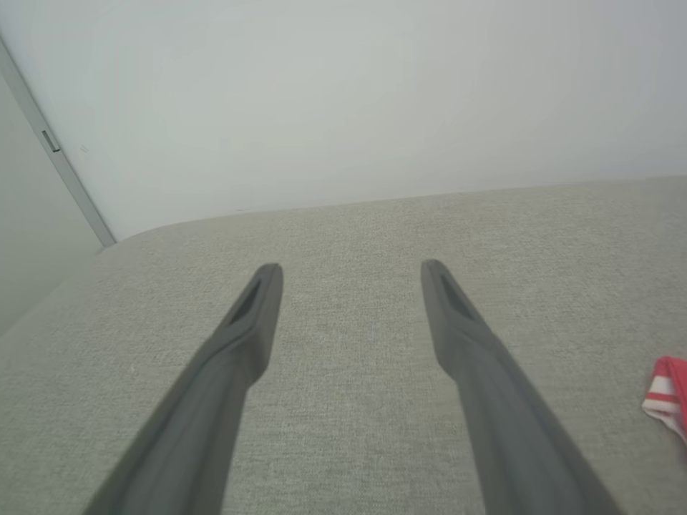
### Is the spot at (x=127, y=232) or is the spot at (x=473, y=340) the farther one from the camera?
the spot at (x=127, y=232)

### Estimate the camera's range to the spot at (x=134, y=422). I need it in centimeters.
approx. 22 centimetres

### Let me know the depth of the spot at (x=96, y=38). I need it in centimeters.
approx. 53 centimetres

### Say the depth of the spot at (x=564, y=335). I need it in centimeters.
approx. 21 centimetres

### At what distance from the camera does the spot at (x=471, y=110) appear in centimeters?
approx. 51 centimetres

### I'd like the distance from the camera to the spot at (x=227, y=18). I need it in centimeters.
approx. 49 centimetres

